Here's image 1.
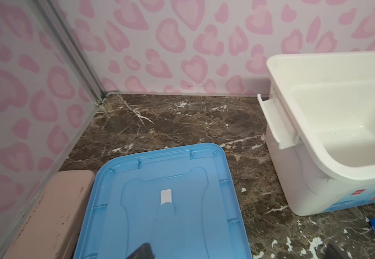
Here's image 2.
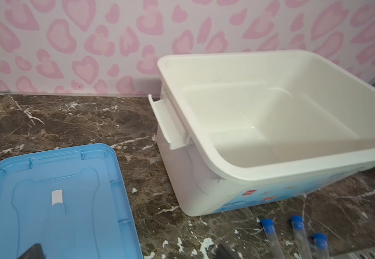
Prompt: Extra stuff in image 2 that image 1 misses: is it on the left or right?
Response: Right.

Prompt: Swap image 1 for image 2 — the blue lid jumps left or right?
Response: Left.

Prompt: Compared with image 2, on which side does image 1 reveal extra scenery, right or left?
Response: Left.

